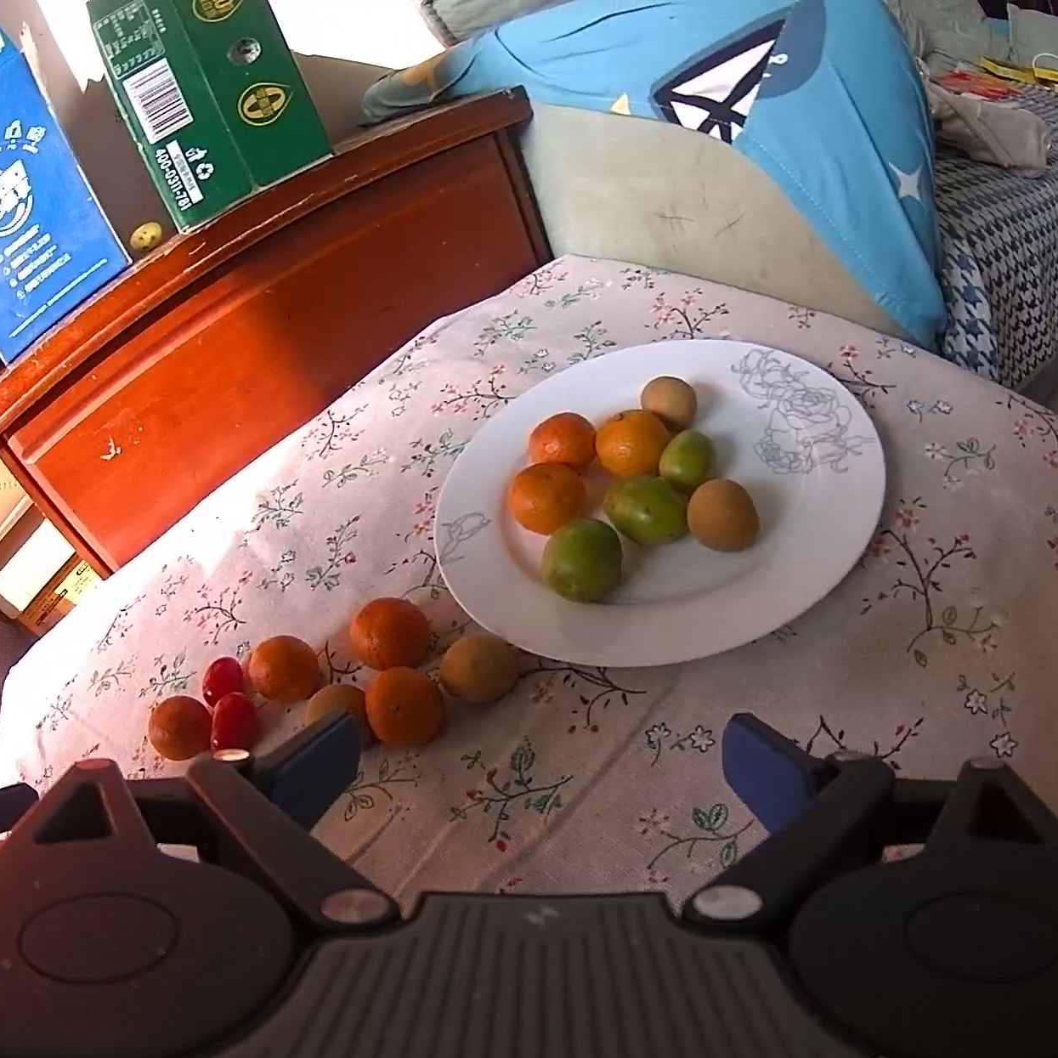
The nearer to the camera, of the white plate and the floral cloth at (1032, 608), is the floral cloth.
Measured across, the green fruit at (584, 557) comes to 30 mm.
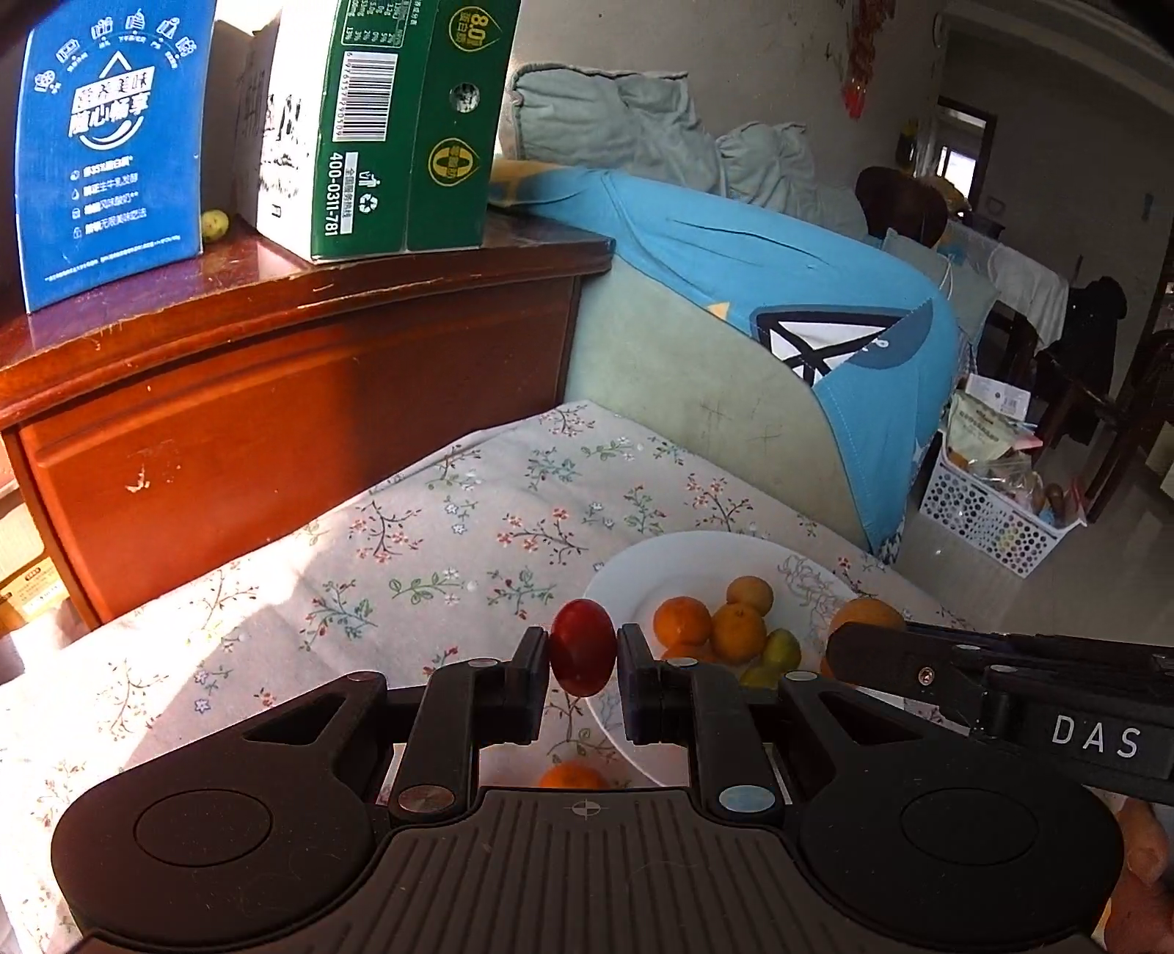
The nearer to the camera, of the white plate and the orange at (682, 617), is the orange.
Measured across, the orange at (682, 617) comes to 33 mm.
